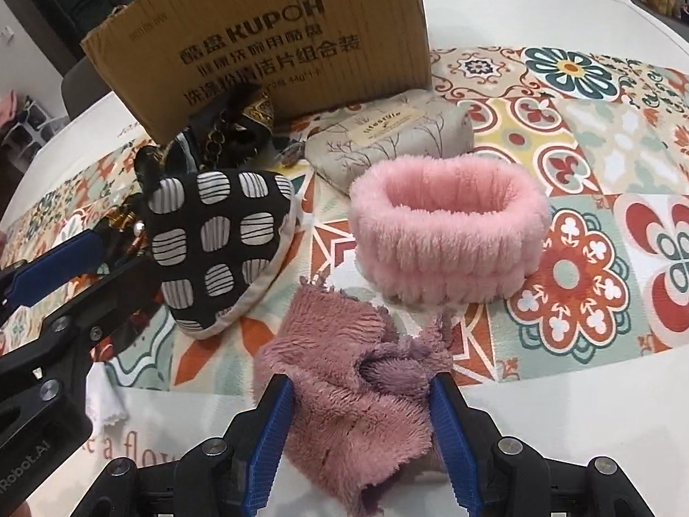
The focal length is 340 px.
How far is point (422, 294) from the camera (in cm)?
14.9
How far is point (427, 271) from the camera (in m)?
0.135
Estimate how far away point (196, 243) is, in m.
0.147
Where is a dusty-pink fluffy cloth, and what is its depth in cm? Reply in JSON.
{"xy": [360, 423], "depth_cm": 11.3}
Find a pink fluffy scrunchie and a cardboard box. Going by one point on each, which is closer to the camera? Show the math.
Pink fluffy scrunchie: pixel (458, 229), depth: about 11.8 cm
Cardboard box: pixel (311, 8), depth: about 15.3 cm
Compare the depths: 11.8 < 15.3
Closer to the camera: pink fluffy scrunchie
